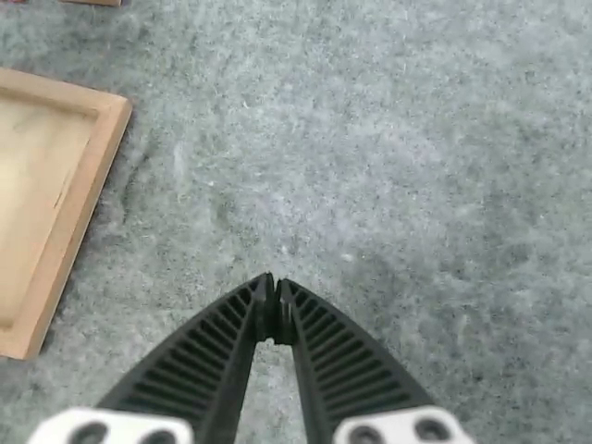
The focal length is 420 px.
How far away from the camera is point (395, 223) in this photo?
197 millimetres

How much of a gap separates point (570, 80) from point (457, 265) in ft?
0.396

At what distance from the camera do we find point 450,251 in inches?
7.63

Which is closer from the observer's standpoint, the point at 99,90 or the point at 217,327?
the point at 217,327

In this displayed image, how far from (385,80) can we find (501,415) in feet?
0.543

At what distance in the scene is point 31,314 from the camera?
0.172m

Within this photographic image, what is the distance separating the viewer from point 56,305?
0.596 feet

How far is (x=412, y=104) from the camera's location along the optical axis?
8.44 inches

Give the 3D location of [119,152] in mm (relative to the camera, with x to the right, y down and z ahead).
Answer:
(-90, -34, 203)

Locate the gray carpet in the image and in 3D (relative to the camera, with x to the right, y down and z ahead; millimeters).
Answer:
(416,139), at (56, -42, 209)

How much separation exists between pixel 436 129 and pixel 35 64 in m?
0.209

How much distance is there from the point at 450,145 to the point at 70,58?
0.200 metres

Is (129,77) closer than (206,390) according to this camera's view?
No

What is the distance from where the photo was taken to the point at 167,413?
7.9 centimetres

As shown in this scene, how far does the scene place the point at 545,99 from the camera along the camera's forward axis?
0.710 feet

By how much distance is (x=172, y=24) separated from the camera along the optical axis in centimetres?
22.5

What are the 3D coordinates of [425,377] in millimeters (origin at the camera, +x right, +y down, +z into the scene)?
(52, 67, 179)

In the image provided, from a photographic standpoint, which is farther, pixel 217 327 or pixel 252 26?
pixel 252 26
